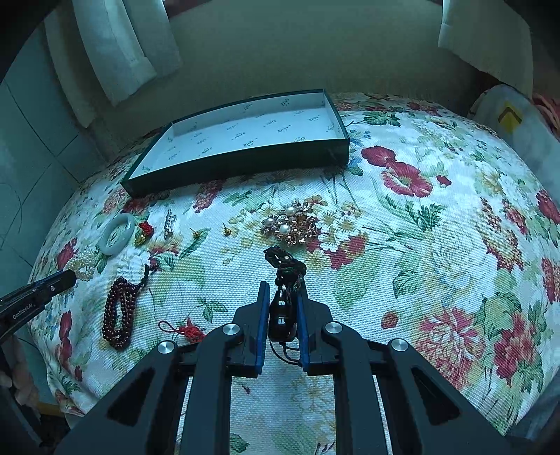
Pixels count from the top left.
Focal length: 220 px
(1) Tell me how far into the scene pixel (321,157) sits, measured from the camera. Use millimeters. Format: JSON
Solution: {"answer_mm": 229}
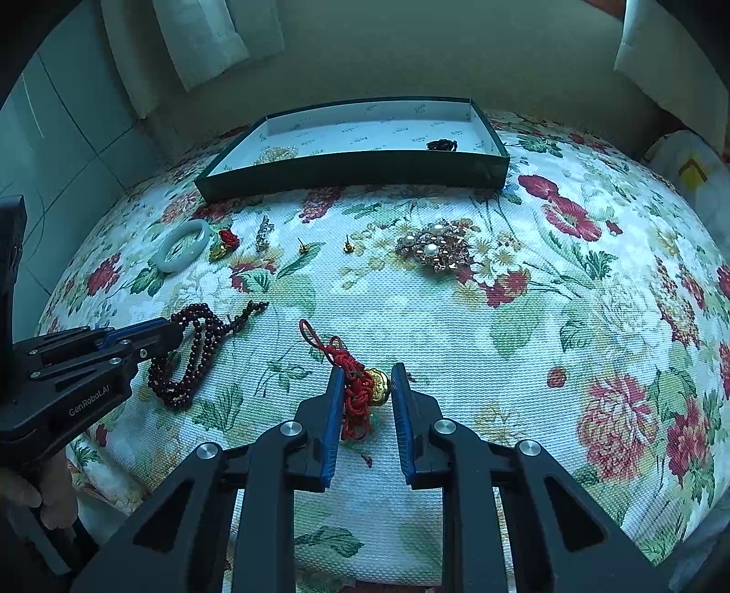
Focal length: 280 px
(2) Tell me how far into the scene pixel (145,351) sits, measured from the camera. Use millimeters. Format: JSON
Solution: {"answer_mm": 124}
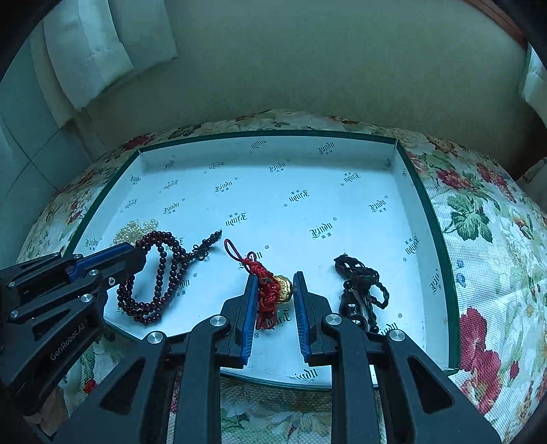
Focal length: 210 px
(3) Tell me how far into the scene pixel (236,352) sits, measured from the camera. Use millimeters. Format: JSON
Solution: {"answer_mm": 64}
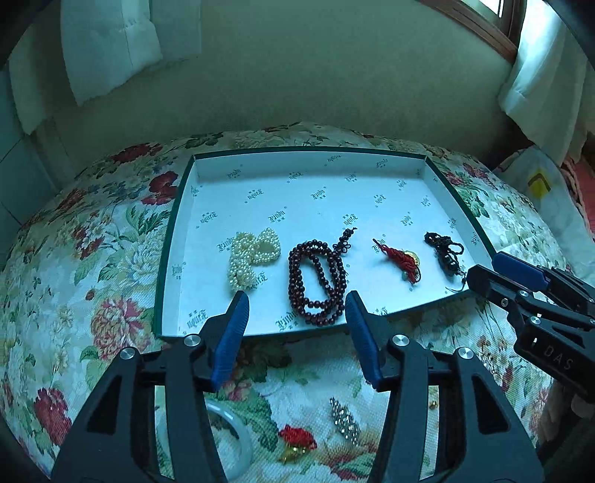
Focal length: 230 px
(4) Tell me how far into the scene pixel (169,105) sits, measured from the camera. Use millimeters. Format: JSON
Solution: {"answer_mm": 352}
